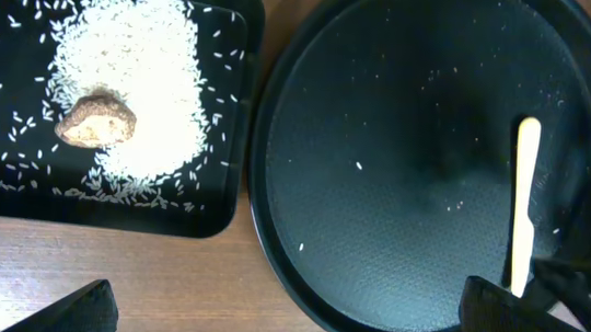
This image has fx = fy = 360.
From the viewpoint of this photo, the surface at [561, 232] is 0.36 metres away.
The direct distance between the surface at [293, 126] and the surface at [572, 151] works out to 0.29 metres.
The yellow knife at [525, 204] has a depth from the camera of 0.35 metres.
